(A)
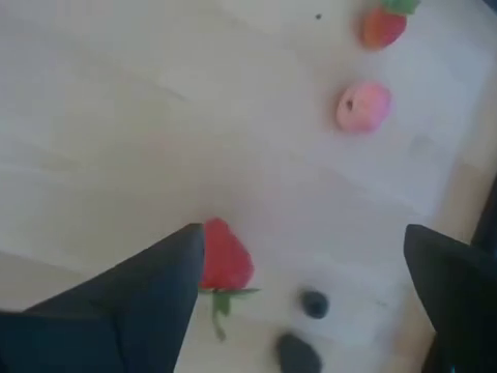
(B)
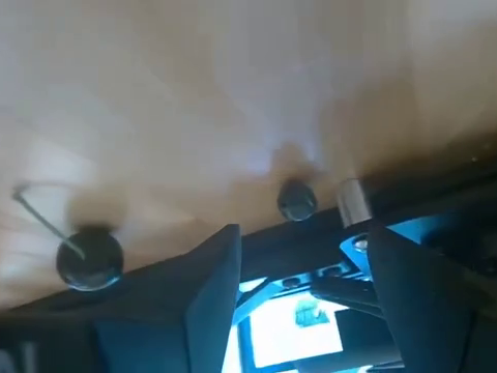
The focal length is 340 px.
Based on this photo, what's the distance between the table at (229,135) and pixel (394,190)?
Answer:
approximately 0.077 metres
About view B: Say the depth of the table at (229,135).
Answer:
approximately 0.097 metres
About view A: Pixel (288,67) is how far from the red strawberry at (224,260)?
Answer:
approximately 0.105 metres
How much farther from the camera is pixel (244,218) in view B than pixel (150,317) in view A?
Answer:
0.078 metres
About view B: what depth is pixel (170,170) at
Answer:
approximately 0.109 metres
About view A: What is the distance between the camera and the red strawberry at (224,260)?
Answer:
approximately 0.170 metres
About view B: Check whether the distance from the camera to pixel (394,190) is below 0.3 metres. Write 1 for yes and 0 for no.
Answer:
1
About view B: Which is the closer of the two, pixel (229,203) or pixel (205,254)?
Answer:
pixel (205,254)
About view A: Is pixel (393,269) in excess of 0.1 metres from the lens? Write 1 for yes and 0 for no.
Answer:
1
